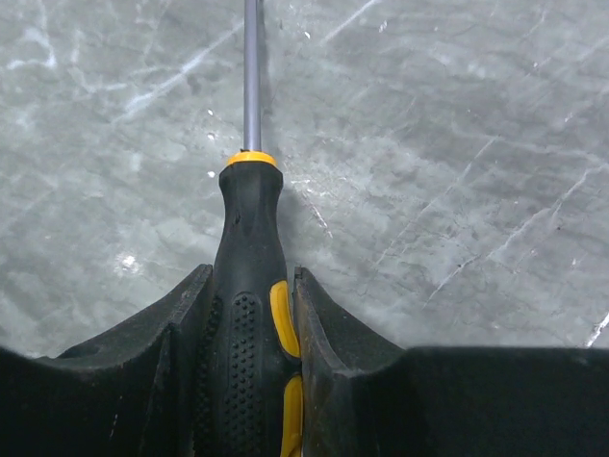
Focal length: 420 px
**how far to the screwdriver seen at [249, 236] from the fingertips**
2.9 centimetres

